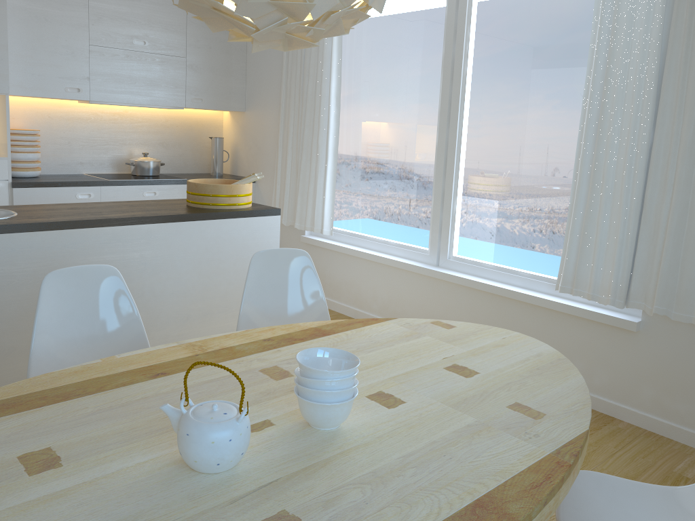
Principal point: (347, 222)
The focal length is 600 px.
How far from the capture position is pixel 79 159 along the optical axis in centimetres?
500

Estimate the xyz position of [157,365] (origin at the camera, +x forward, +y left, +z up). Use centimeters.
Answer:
(170, 54, -41)

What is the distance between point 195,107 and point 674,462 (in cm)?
430

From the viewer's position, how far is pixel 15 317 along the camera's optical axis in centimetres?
262

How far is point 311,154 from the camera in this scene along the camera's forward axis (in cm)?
473

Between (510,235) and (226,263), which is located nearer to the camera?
(226,263)

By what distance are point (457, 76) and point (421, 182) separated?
75 cm

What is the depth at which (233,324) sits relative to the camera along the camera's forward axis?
3.40 meters

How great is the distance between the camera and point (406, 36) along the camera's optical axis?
4.18m

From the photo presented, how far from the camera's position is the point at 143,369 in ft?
5.50

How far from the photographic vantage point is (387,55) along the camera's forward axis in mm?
4326

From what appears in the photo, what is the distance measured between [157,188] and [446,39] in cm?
257

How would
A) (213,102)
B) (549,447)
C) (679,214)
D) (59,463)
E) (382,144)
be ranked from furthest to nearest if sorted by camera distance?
(213,102)
(382,144)
(679,214)
(549,447)
(59,463)

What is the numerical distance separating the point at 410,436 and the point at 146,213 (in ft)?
6.94

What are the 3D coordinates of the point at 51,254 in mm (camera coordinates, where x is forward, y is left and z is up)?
(2684, 1324, -144)

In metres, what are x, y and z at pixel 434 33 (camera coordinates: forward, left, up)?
(4.00, -0.58, 1.26)

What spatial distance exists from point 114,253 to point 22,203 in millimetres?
1801

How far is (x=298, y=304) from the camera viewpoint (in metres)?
2.60

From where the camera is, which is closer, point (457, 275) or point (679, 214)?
point (679, 214)

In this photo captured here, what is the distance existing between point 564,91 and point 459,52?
2.51ft

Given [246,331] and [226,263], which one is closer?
[246,331]

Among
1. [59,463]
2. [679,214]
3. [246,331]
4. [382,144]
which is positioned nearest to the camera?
[59,463]

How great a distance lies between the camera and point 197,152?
5720 mm
